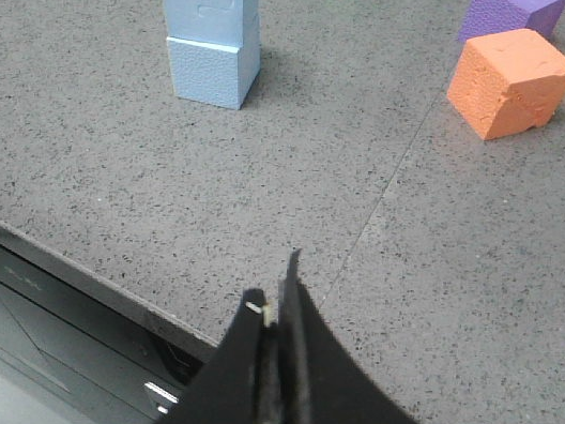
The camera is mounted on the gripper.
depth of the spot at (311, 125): 440 mm.
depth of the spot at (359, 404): 73 mm.
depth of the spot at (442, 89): 475 mm.
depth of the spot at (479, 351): 326 mm.
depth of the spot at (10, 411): 1055 mm.
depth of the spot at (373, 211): 387 mm.
